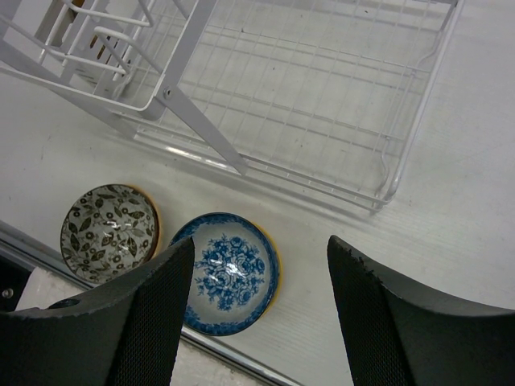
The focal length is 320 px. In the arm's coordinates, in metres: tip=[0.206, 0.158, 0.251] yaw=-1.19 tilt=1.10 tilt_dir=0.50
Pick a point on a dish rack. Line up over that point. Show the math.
Dish rack: at (299, 96)
Where the gripper would land: (308, 255)
Gap right in the picture ≈ -0.005 m
Gap up in the picture ≈ 0.209 m
Picture right, in the arm's axes = (cos(yaw), sin(yaw)) = (cos(-1.19), sin(-1.19)) = (0.372, -0.928)
Picture up, in the arm's axes = (-sin(yaw), cos(yaw)) = (0.928, 0.372)
Move = gap right × picture right + gap up × picture up = -0.005 × (0.372, -0.928) + 0.209 × (0.928, 0.372) = (0.192, 0.082) m
New position = tip + move = (0.206, 0.158) + (0.192, 0.082) = (0.398, 0.240) m
Length of the move = √(0.192² + 0.082²) = 0.209 m
Lined up before moving (within 0.02 m)? 0.209 ≥ 0.02, so no
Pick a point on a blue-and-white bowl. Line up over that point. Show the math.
Blue-and-white bowl: at (235, 281)
Where the gripper would land: (308, 255)
Gap right in the picture ≈ -0.079 m
Gap up in the picture ≈ -0.030 m
Picture right, in the arm's axes = (cos(yaw), sin(yaw)) = (cos(-1.19), sin(-1.19)) = (0.372, -0.928)
Picture up, in the arm's axes = (-sin(yaw), cos(yaw)) = (0.928, 0.372)
Move = gap right × picture right + gap up × picture up = -0.079 × (0.372, -0.928) + (-0.030) × (0.928, 0.372) = (-0.057, 0.062) m
New position = tip + move = (0.206, 0.158) + (-0.057, 0.062) = (0.149, 0.220) m
Length of the move = √((-0.057)² + 0.062²) = 0.084 m
Lined up before moving (within 0.02 m)? 0.084 ≥ 0.02, so no
